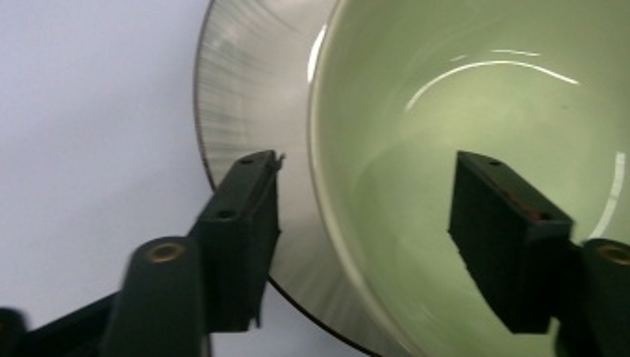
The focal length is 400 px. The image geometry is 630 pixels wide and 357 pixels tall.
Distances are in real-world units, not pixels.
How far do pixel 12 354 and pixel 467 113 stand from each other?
5.59 inches

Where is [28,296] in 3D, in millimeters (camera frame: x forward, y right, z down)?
(148, -102, 42)

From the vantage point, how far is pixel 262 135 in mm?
142

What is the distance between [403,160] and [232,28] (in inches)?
2.96

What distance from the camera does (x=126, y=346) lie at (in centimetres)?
4.9

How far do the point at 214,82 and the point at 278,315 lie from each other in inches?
3.29

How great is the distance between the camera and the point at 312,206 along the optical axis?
0.464 ft

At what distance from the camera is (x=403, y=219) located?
140 millimetres

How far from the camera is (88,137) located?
157 millimetres

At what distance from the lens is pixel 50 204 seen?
0.502 ft

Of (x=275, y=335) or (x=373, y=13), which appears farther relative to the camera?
(x=275, y=335)

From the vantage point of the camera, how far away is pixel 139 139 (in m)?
0.156

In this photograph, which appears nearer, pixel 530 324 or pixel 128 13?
pixel 530 324

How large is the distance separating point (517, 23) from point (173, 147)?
0.134 metres

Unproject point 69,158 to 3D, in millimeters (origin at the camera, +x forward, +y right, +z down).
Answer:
(156, -94, -8)

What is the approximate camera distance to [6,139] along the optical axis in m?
0.157

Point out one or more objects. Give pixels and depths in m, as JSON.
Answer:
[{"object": "bowl", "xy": [491, 80], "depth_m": 0.148}, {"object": "plate", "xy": [251, 80], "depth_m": 0.143}]

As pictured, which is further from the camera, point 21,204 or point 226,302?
point 21,204
